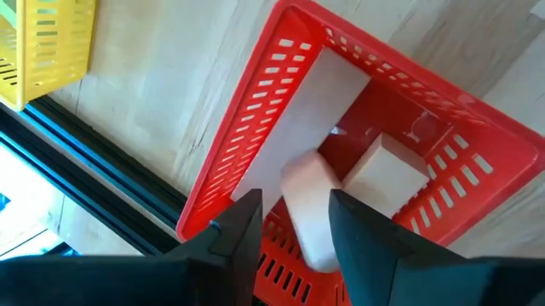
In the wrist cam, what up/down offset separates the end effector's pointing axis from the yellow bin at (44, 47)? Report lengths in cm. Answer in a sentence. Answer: The vertical component of the yellow bin's offset from the gripper axis, in the wrist image, is 6.1 centimeters up.
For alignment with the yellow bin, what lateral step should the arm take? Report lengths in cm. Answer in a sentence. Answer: Lining my fingers up with the yellow bin takes a sideways move of 16.1 centimeters left.
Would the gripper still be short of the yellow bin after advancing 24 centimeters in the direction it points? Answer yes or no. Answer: No.
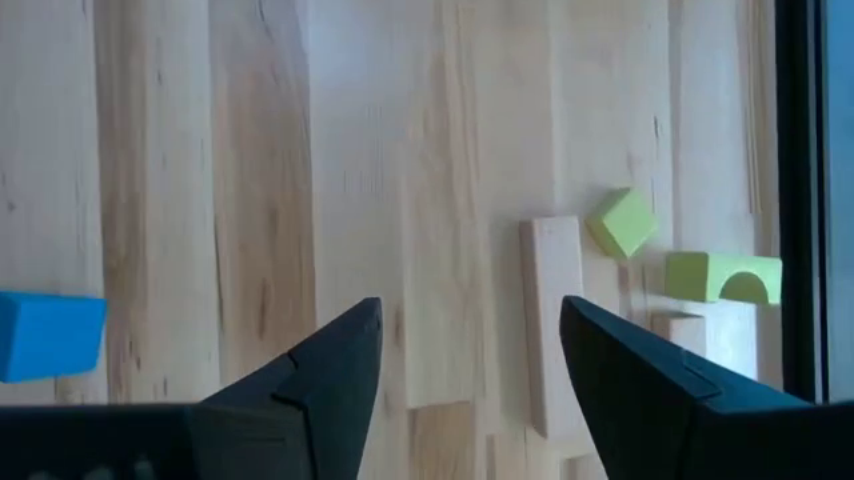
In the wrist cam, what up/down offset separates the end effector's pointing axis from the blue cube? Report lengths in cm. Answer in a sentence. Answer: The vertical component of the blue cube's offset from the gripper axis, in the wrist image, is 3.4 centimeters down.
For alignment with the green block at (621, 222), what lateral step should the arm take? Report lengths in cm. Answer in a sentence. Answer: Lining my fingers up with the green block at (621, 222) takes a sideways move of 9.6 centimeters right.
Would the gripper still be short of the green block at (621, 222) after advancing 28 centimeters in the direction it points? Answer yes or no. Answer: No.
